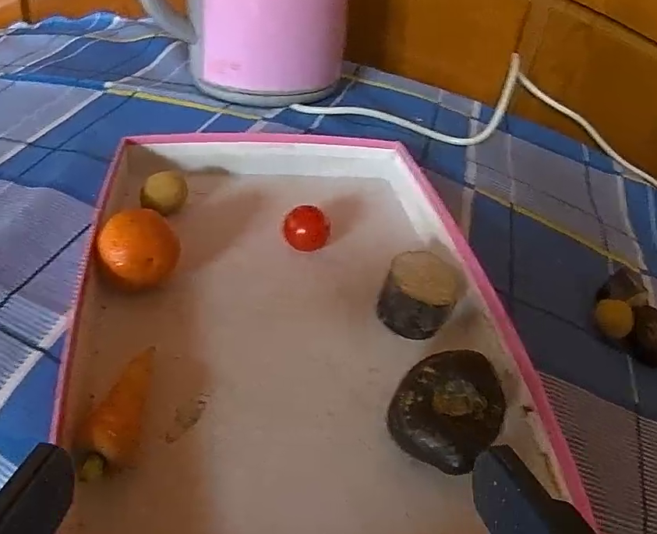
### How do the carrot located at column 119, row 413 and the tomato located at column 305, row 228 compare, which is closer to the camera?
the carrot

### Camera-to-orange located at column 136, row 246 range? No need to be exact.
0.20m

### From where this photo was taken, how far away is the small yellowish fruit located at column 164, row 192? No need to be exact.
0.26m

